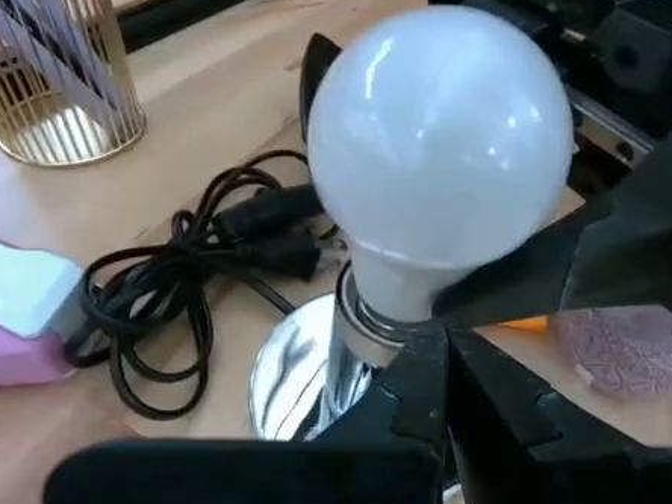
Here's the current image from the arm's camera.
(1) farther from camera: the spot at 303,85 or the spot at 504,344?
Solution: Of the spot at 303,85 and the spot at 504,344, the more distant from the viewpoint is the spot at 303,85.
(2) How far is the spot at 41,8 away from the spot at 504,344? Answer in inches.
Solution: From the spot at 41,8 to the spot at 504,344 it is 10 inches.
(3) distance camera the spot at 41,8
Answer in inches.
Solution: The camera sees the spot at 41,8 at a depth of 9 inches.
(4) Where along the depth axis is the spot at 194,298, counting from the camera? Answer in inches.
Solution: Seen from the camera, the spot at 194,298 lies at a depth of 8 inches.
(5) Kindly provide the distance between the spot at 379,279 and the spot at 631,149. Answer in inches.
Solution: The estimated distance from the spot at 631,149 to the spot at 379,279 is 4 inches.
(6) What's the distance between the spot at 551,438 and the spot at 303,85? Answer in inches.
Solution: Measured in 3D, the distance from the spot at 551,438 to the spot at 303,85 is 10 inches.
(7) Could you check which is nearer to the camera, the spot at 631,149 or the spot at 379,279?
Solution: Of the spot at 631,149 and the spot at 379,279, the camera is closer to the spot at 379,279.
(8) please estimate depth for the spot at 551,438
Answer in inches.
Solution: The camera is separated from the spot at 551,438 by 2 inches.
